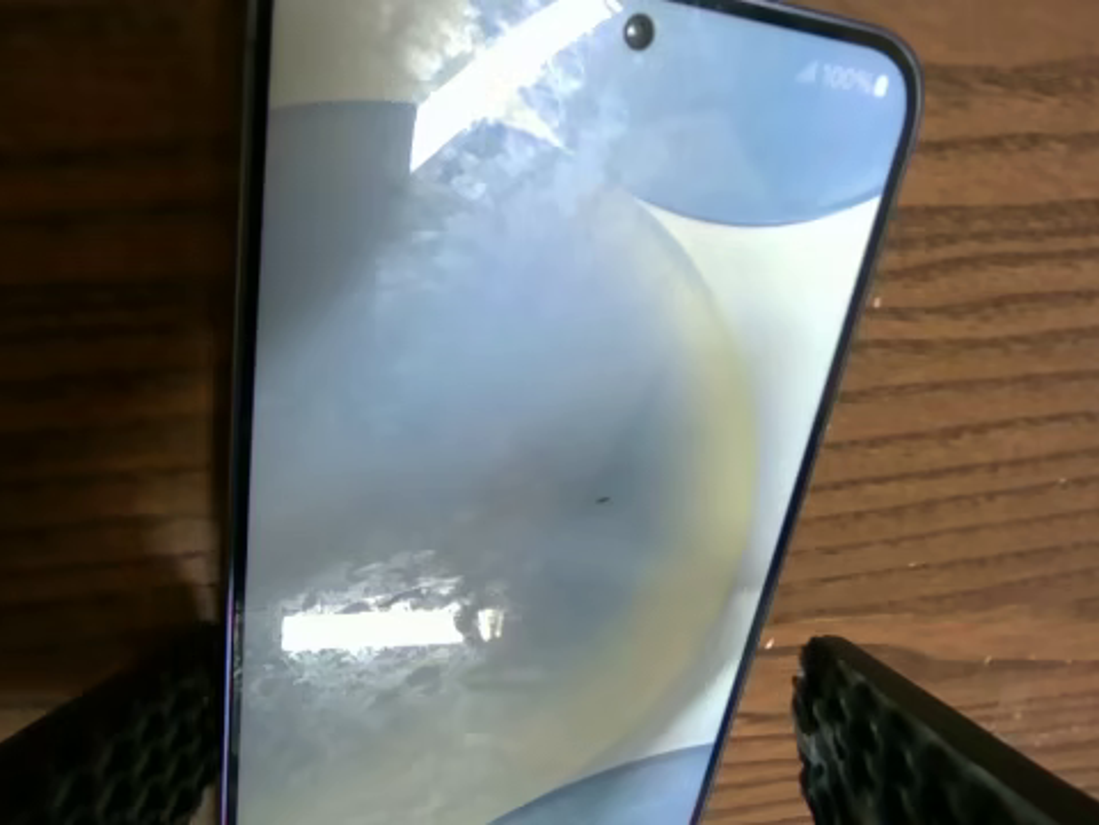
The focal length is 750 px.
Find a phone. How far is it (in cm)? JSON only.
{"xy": [568, 186], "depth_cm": 8.4}
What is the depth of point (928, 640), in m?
0.141
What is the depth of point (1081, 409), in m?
0.130
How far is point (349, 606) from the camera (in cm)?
9.7
